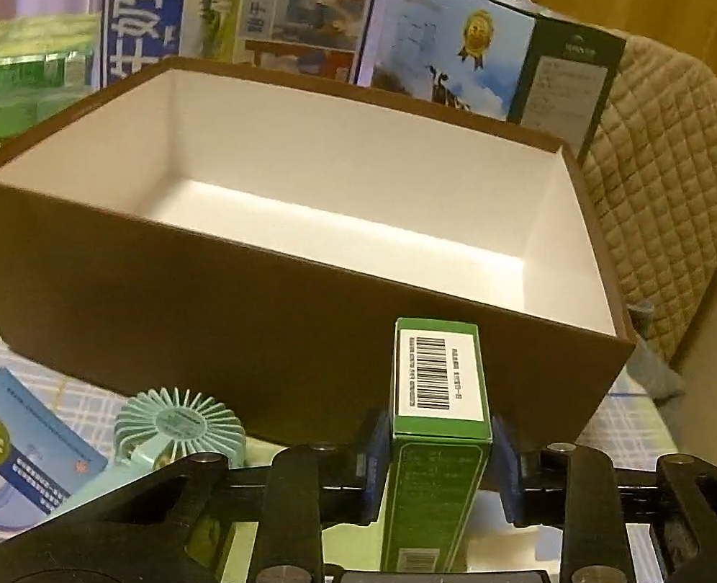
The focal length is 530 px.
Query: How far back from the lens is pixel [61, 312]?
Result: About 25.5cm.
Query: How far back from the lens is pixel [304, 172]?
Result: About 45.1cm.
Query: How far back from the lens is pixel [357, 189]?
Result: About 44.9cm.
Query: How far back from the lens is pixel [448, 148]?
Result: About 41.2cm.
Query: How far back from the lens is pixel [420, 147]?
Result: About 41.8cm.
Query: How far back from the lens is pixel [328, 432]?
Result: About 26.2cm.
